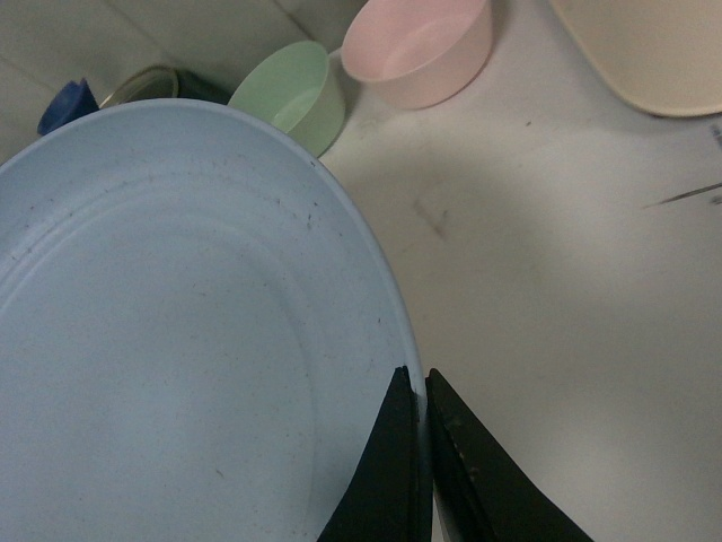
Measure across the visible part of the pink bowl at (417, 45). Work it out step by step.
True size ≈ 11.4 cm
Edge pixels: (341, 54), (490, 54)
Size in the image = 490 − 341 = 149 px
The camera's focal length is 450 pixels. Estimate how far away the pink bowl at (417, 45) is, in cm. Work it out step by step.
Depth = focal length × true size ÷ size in the image = 450 × 11.4 ÷ 149 = 34.4 cm
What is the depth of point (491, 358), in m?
0.24
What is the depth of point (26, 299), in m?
0.17
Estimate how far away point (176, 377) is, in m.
0.14
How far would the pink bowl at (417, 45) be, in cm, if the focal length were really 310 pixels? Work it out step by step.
Depth = focal length × true size ÷ size in the image = 310 × 11.4 ÷ 149 = 23.7 cm
